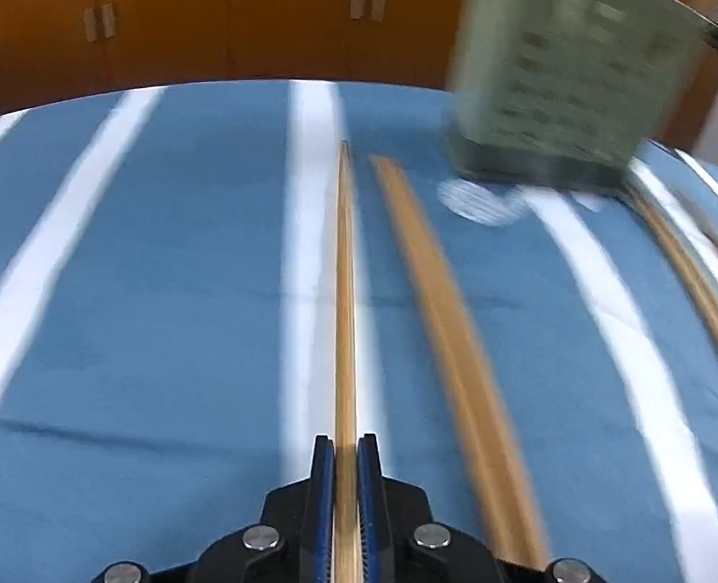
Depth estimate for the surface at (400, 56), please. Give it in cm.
That's 123.6 cm.
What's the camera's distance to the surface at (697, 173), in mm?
The camera is 354 mm from the surface at (697, 173).
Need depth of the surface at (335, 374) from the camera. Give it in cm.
Approximately 14.7 cm.
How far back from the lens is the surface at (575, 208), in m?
Depth: 0.243 m.
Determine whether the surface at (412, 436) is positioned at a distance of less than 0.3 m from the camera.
yes
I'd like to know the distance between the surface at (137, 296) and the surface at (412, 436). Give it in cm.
They're about 11.5 cm apart.
